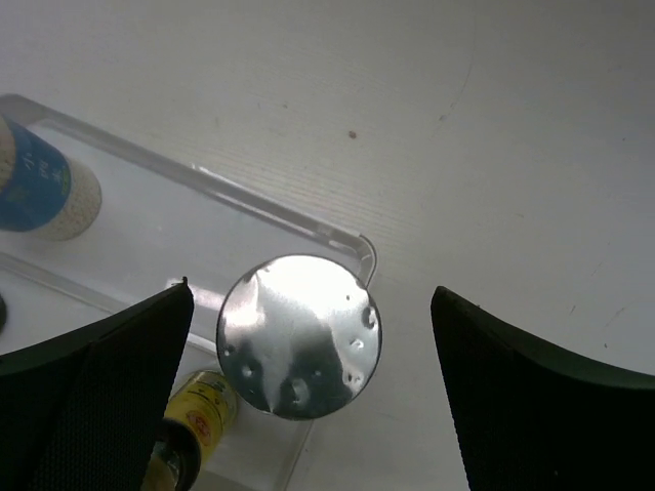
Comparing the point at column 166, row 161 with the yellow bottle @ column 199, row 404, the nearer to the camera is the yellow bottle @ column 199, row 404.
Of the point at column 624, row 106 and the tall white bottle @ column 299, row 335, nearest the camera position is the tall white bottle @ column 299, row 335.
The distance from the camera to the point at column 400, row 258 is 300 mm.
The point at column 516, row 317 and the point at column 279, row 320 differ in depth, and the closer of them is the point at column 279, row 320.
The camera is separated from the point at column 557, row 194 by 317 mm.
